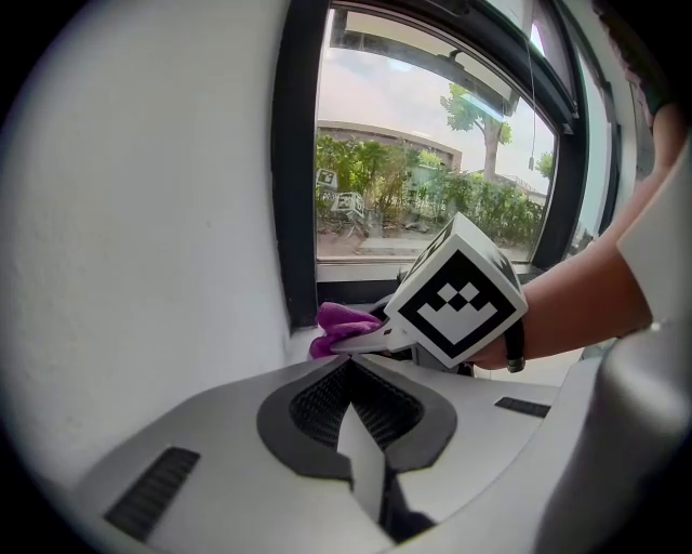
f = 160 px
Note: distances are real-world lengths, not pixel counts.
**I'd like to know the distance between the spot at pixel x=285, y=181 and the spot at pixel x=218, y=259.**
approx 116 mm

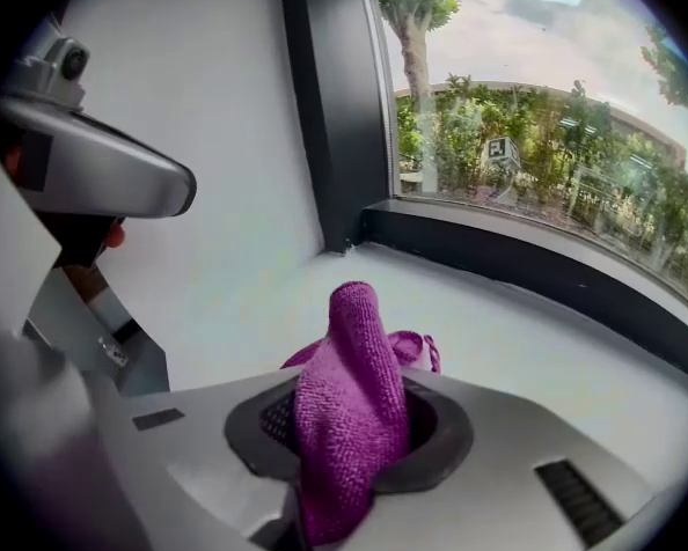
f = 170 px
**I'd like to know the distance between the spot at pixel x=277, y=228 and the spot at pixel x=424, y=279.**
approx 177 mm

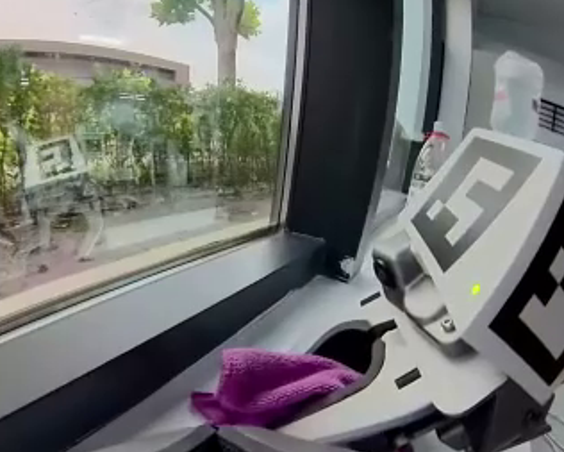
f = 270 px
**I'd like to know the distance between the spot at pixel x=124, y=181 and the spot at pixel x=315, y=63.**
approx 306 mm

